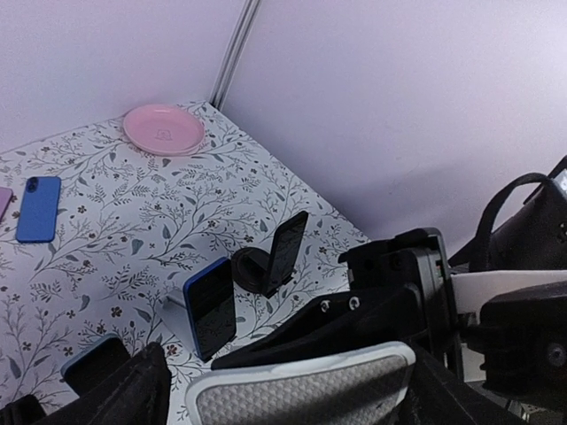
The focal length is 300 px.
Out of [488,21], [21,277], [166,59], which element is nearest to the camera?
[21,277]

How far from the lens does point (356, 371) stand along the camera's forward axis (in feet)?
0.234

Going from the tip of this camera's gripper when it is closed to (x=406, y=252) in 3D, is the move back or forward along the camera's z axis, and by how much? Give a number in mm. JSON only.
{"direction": "forward", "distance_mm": 21}

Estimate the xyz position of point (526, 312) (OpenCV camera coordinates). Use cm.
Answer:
(7.0, 3.0, 6.3)

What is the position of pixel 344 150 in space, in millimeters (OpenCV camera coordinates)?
(155, -142, 719)

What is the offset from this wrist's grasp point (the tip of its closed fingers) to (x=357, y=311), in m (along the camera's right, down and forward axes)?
(0.029, -0.012, 0.015)

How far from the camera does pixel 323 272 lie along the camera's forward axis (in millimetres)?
584

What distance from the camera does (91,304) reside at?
359 millimetres

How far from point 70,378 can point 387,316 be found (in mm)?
267

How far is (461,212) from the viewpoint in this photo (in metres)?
0.595

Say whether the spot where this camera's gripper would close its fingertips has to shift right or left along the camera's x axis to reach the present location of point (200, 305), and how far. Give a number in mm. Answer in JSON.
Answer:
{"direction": "left", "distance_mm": 90}

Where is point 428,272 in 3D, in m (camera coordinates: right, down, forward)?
(0.060, 0.026, 0.111)

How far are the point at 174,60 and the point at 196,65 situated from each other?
0.079 m

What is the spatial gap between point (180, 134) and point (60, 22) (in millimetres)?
385

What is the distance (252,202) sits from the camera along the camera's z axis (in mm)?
640

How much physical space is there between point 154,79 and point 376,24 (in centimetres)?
53.6

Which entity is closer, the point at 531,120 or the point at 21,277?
the point at 21,277

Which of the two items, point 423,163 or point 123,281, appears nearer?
point 123,281

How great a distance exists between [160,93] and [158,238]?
428mm

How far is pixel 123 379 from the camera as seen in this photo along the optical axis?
6.6 cm

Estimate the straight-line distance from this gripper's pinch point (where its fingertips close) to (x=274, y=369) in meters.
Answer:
0.028

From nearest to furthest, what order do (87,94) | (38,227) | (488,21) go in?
(38,227)
(488,21)
(87,94)

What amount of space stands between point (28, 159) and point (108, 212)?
228 mm

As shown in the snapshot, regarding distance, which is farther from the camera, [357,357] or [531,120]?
[531,120]

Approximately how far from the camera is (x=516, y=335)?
66mm

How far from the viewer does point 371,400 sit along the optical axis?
7.6cm

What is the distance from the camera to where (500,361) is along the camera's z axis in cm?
7.0
